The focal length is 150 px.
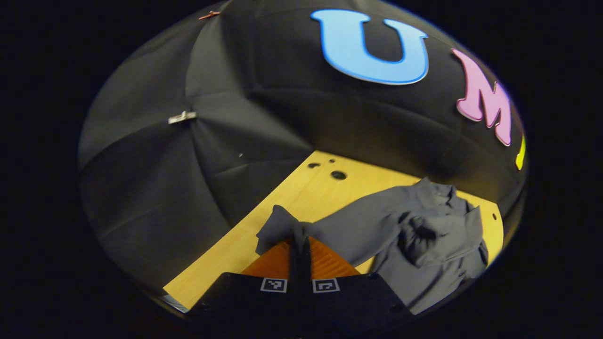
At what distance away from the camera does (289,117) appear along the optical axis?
508 millimetres

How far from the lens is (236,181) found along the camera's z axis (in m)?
0.598

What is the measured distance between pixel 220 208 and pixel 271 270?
2.047 feet

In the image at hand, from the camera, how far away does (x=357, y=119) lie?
0.410 meters

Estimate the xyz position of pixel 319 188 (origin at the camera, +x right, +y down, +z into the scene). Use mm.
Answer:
(51, 52, 433)

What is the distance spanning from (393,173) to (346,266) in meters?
0.534

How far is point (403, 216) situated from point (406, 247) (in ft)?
0.332

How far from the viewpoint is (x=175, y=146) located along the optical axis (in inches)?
15.67

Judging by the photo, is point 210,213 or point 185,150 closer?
point 185,150

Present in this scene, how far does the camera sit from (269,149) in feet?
1.948

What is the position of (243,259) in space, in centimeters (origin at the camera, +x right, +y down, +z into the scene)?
(-10.8, 18.3, 22.3)

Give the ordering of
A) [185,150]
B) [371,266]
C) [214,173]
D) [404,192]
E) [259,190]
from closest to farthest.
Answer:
[371,266]
[404,192]
[185,150]
[214,173]
[259,190]

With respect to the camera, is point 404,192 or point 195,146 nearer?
point 404,192

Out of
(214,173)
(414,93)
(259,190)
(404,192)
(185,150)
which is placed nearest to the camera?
(414,93)

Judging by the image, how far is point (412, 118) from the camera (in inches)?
12.45

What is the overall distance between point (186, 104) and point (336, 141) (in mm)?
585

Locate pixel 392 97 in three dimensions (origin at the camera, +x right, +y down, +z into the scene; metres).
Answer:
(0.244, -0.228, 0.302)

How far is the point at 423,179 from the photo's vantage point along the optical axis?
1.352 ft

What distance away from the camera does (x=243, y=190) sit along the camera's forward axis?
62.3cm

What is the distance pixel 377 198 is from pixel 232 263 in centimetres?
38.4

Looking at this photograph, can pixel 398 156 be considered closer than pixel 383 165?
Yes

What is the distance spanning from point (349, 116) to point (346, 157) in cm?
20.7

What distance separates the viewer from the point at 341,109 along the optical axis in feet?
1.337
